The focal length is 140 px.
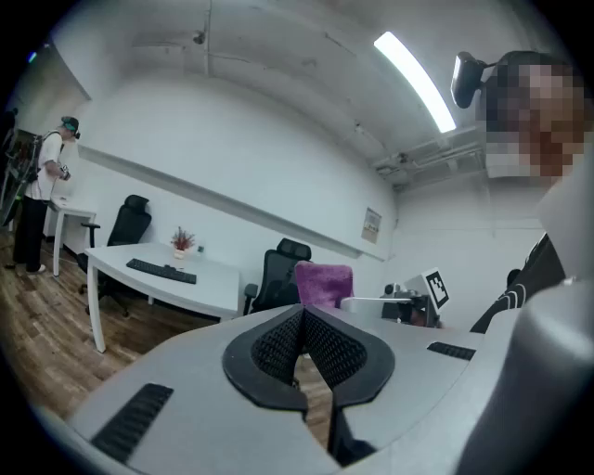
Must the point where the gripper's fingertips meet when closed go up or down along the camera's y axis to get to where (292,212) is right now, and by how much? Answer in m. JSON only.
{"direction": "up", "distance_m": 0.340}

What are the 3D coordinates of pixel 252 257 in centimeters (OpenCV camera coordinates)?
(-55.3, 24.1, 159.3)

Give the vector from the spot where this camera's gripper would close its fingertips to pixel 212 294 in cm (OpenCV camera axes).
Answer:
(-49.9, 26.9, 56.8)

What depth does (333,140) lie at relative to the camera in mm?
1898

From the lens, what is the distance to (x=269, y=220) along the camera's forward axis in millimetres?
1674

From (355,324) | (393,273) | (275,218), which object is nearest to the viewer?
(355,324)

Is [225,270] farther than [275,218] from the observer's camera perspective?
No

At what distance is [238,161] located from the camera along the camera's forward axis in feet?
4.50

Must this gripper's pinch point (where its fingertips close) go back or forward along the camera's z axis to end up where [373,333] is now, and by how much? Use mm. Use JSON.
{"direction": "back", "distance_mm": 45}

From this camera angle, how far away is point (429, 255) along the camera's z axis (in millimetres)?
1754

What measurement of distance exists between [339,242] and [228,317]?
1.67 meters

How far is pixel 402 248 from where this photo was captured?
2.24m

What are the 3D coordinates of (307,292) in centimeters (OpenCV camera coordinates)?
(1.0, 7.0, 16.7)

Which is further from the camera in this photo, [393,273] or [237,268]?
[393,273]

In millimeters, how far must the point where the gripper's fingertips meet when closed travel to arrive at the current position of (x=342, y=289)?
77

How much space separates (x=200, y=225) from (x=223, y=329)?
166.9 cm

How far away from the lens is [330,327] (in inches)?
2.96

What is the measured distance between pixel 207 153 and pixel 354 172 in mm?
2056

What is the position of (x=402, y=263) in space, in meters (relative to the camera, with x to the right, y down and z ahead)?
(1.819, 0.479, 2.145)

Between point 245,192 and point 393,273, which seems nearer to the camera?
point 245,192

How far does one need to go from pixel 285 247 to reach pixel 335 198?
107.5 centimetres

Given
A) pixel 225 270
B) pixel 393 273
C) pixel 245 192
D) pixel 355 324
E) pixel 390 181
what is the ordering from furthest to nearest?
pixel 390 181 > pixel 393 273 > pixel 245 192 > pixel 225 270 > pixel 355 324

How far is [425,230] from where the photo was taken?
6.283ft

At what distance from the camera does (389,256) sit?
243.1 centimetres

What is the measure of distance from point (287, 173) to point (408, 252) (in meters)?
2.37

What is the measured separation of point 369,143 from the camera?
5.971 ft

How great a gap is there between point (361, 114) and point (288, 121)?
988mm
